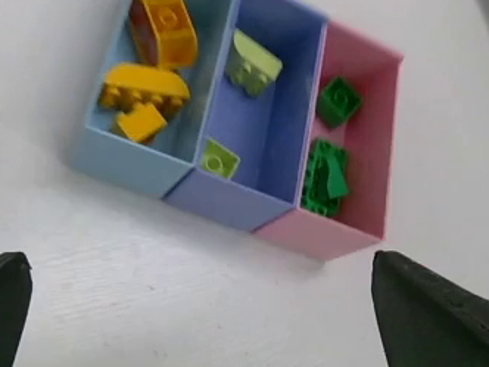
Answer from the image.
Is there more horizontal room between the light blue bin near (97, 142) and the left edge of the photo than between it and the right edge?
no
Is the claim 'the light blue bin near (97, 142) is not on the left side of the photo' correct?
no
